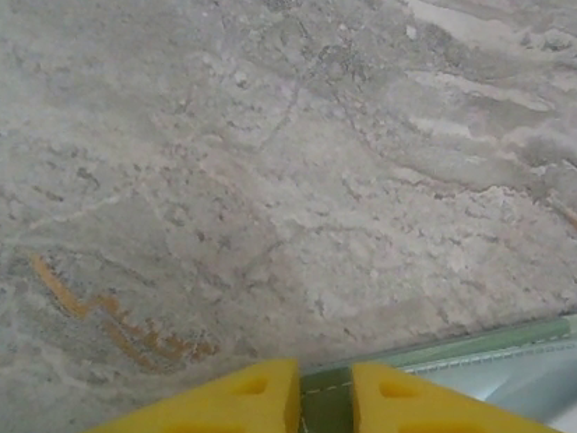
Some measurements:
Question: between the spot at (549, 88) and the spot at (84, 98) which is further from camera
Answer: spot at (549, 88)

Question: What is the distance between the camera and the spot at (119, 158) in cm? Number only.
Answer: 9.6

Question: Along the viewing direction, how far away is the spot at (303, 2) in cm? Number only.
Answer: 10.7

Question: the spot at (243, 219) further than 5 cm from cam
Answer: yes

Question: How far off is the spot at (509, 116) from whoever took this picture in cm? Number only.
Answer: 11.3

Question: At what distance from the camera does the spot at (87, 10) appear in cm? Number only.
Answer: 9.8

